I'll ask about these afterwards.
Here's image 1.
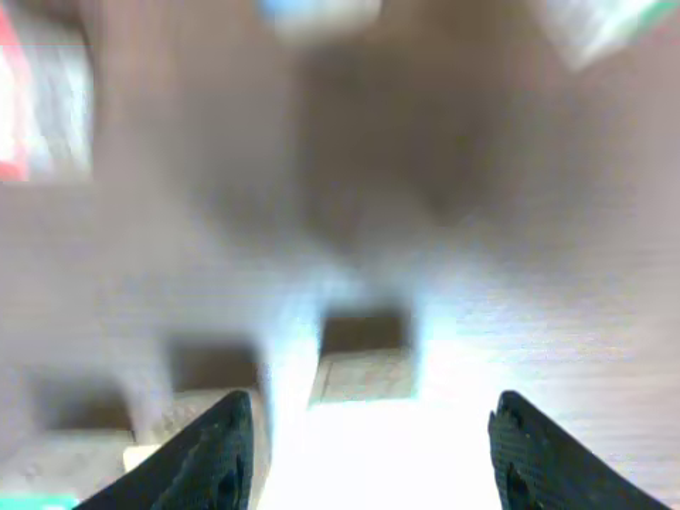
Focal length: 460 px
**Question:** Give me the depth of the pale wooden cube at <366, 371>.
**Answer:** Around 13.7 centimetres

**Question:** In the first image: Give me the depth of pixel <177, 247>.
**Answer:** Around 13.6 centimetres

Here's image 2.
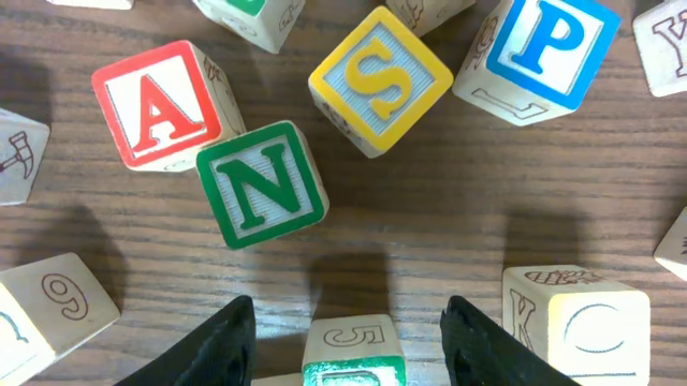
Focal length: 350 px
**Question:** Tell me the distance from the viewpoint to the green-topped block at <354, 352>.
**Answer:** Around 10.3 centimetres

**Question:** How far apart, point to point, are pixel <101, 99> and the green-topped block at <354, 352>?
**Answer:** Around 10.0 centimetres

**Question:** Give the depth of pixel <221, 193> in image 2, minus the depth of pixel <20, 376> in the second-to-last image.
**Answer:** -5.4 centimetres

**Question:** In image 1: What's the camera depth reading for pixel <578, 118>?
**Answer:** Around 11.9 centimetres

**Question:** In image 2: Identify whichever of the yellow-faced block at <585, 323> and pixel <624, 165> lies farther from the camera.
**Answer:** Pixel <624, 165>

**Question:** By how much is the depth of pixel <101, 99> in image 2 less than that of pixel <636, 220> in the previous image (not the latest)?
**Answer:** 3.0 centimetres

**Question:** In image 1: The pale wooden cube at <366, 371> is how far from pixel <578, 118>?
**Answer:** Around 9.2 centimetres

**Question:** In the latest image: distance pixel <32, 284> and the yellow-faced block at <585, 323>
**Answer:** Around 16.3 centimetres

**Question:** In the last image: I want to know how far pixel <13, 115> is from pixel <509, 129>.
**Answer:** Around 16.8 centimetres

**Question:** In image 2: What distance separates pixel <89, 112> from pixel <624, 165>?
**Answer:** Around 19.2 centimetres

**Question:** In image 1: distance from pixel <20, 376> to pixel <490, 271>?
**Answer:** Around 14.8 centimetres

